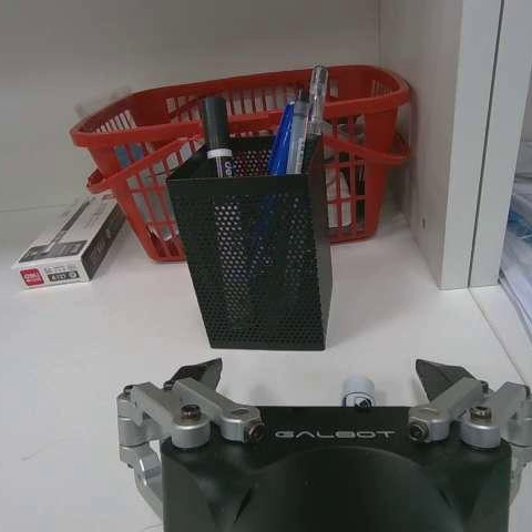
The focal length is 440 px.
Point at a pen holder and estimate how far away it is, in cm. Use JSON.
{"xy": [253, 227], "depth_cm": 22.0}
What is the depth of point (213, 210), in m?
0.217
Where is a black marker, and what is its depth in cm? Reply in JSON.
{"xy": [213, 111], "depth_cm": 25.5}
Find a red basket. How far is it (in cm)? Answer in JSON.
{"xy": [142, 135], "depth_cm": 28.6}
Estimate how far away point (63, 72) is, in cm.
43.5
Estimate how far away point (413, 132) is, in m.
0.320
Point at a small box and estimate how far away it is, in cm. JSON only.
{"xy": [65, 255], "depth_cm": 35.0}
